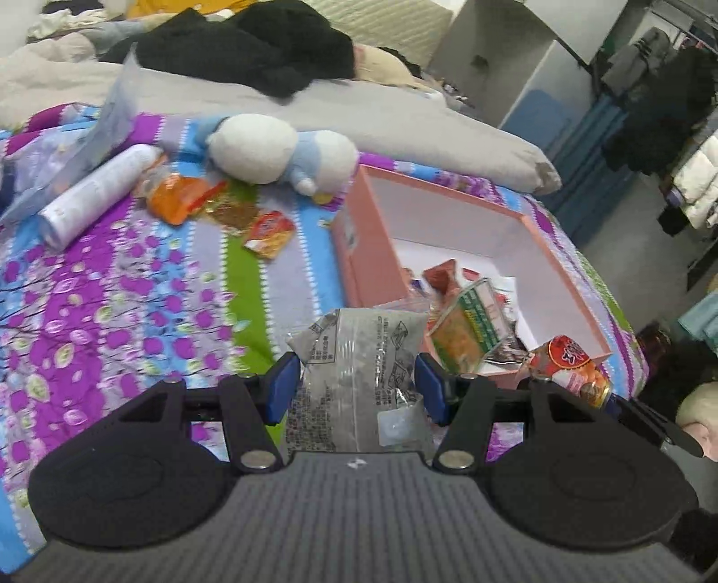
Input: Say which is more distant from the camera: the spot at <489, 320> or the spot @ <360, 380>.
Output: the spot at <489, 320>
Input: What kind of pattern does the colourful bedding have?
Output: It has wide, multicoloured stripes with a leafy, dotted plant design.
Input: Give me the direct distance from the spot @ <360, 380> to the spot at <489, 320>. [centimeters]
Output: 35.1 cm
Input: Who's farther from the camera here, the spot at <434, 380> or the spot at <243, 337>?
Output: the spot at <243, 337>
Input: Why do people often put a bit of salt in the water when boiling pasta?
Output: The salt seasons the pasta as it cooks and gives it more flavour.
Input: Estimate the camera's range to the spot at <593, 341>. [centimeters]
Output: 40.5 cm
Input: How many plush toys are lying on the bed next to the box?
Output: There is one plush toy beside the box.
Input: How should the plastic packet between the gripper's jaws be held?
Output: Grip it gently but securely so that the plastic doesn't tear or slip.
